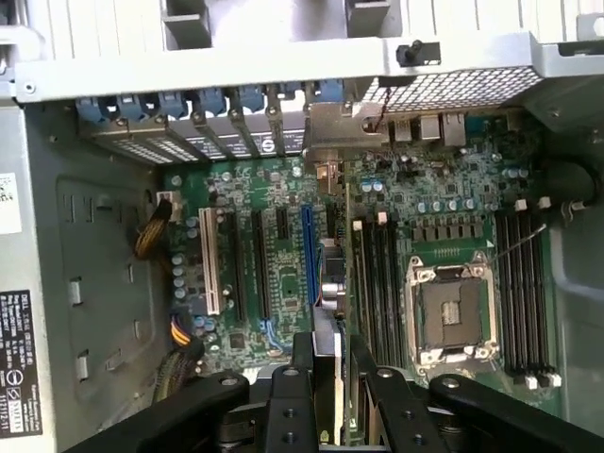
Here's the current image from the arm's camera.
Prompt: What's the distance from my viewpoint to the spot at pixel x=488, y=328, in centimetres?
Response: about 31.4 centimetres

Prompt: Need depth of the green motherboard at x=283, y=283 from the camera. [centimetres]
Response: about 31.0 centimetres

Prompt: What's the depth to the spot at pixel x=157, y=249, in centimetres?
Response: about 29.2 centimetres

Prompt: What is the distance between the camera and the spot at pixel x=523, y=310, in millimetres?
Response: about 314 millimetres

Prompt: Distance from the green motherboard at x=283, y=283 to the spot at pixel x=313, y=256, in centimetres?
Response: about 3.5 centimetres

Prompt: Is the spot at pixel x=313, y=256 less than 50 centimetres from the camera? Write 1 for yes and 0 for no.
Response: 1

